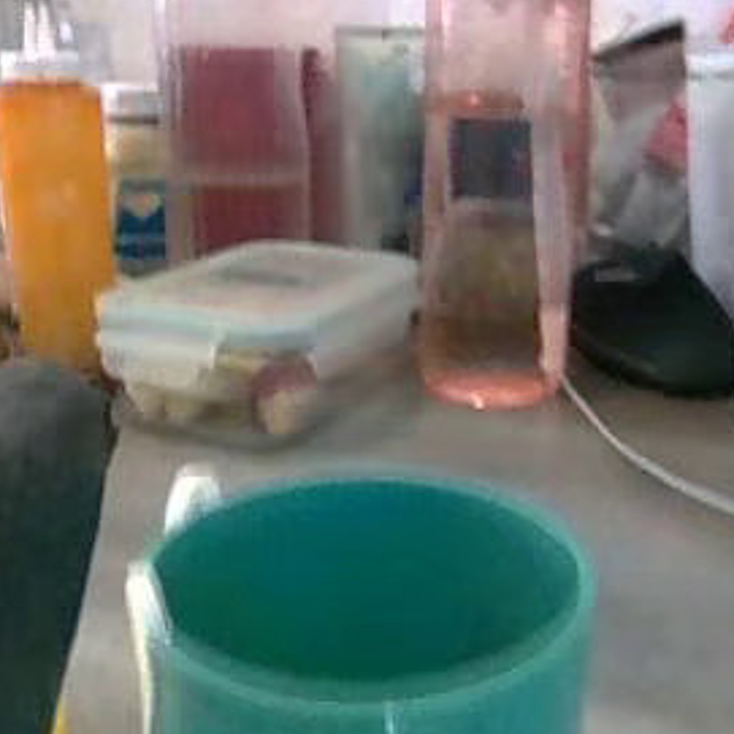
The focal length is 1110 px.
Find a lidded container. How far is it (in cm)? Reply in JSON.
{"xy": [245, 323], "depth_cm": 47.1}
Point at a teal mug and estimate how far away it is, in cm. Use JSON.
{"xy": [364, 727], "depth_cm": 15.9}
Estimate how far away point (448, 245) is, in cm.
54.6
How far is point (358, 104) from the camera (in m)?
0.693
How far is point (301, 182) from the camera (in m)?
0.670
